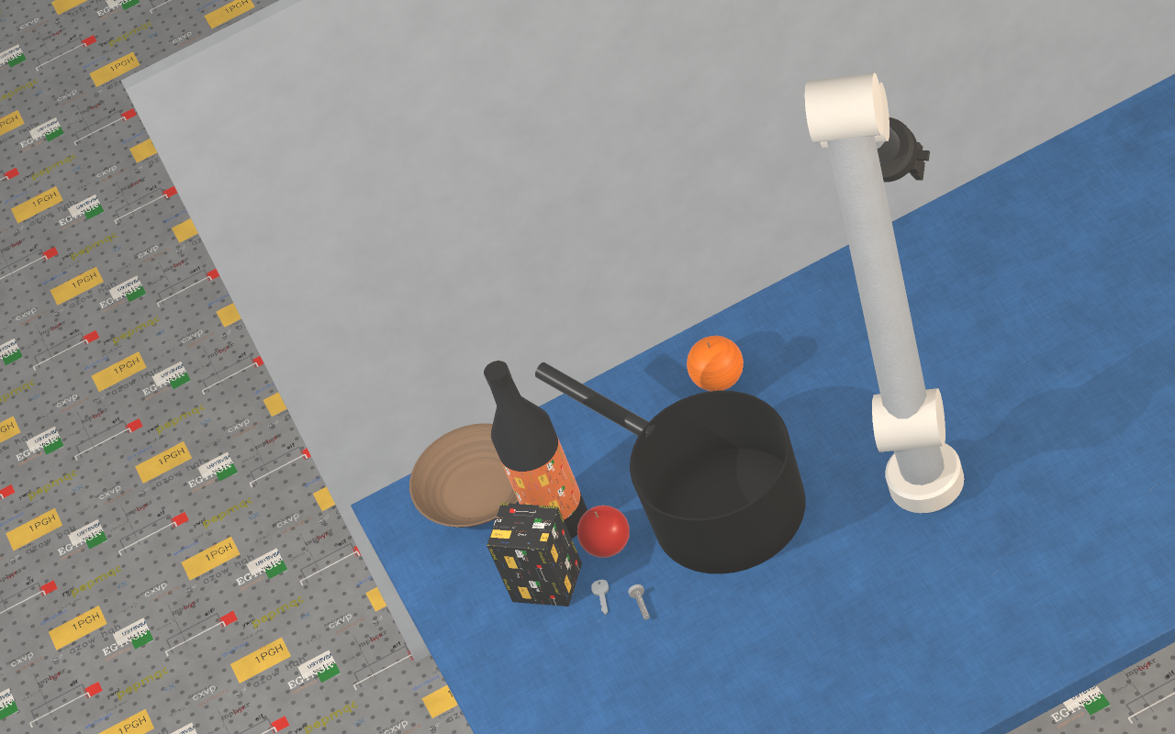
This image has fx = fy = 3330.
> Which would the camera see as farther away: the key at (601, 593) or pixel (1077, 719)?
Pixel (1077, 719).
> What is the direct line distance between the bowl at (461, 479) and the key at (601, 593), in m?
0.28 metres.
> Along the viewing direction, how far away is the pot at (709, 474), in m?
4.18 metres.
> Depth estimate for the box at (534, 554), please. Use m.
4.03 metres.
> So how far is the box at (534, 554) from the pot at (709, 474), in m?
0.28 metres.
